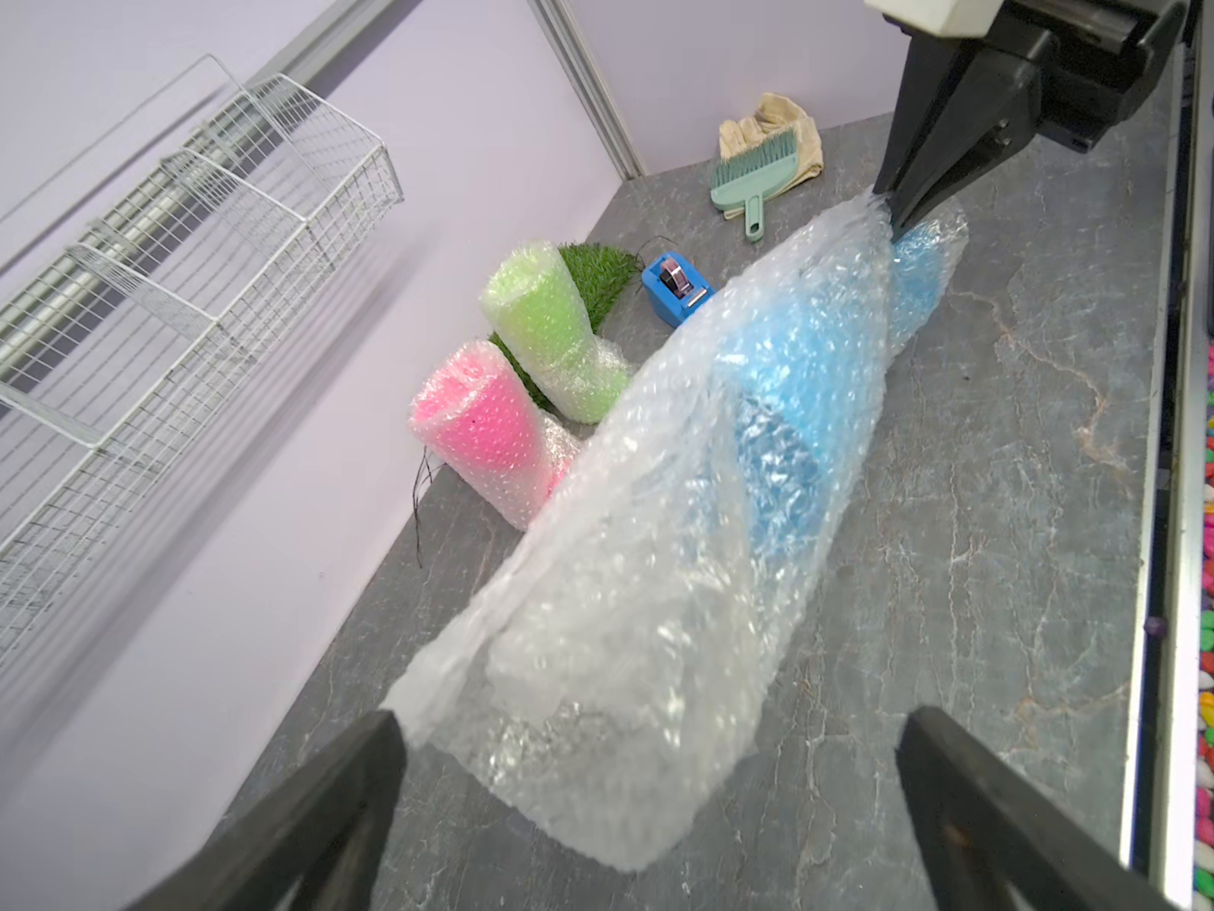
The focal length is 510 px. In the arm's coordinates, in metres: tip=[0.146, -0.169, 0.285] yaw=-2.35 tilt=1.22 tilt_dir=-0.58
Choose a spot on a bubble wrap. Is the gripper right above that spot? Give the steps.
Bubble wrap: at (534, 308)
Going straight down, the gripper lands at: (876, 852)
Gap right in the picture ≈ -0.174 m
Gap up in the picture ≈ 0.386 m
Picture right, in the arm's axes = (cos(yaw), sin(yaw)) = (cos(-2.35), sin(-2.35)) = (-0.703, -0.711)
Picture up, in the arm's axes = (-sin(yaw), cos(yaw)) = (0.711, -0.703)
Move = gap right × picture right + gap up × picture up = -0.174 × (-0.703, -0.711) + 0.386 × (0.711, -0.703) = (0.397, -0.148) m
Goal = tip + move = (0.146, -0.169) + (0.397, -0.148) = (0.543, -0.317) m
Length of the move = √(0.397² + (-0.148)²) = 0.424 m
Lined up (within 0.02 m)? 0.424 ≥ 0.02, so no
